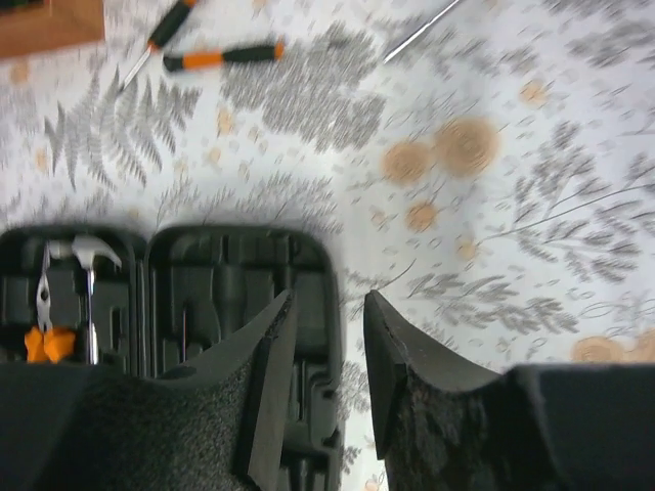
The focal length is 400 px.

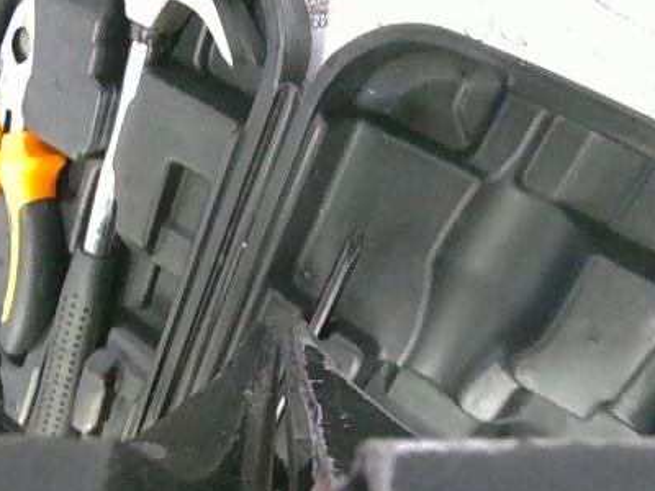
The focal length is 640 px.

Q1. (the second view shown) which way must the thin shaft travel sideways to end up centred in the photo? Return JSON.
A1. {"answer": "right"}

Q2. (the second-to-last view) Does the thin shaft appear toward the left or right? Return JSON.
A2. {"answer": "right"}

